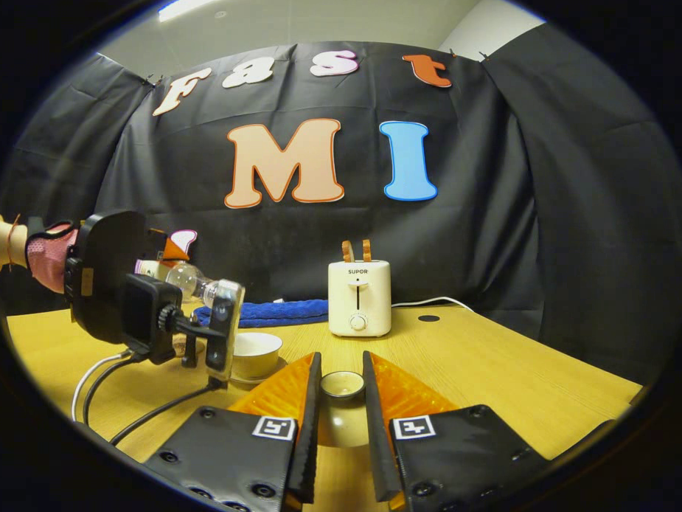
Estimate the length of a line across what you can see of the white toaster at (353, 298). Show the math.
True size ~ 12.5 cm
Opposite edges: (328, 298), (390, 298)
Size in pixels = 390 - 328 = 62 px
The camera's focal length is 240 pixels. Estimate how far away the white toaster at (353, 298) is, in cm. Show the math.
Distance from the camera = focal length * true size / size in pixels = 240 * 12.5 / 62 = 48.4 cm
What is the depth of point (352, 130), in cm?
69.6
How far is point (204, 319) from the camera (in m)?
0.482
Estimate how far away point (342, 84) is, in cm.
70.9
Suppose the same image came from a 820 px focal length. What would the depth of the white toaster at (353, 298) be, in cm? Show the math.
Distance from the camera = focal length * true size / size in pixels = 820 * 12.5 / 62 = 165.3 cm
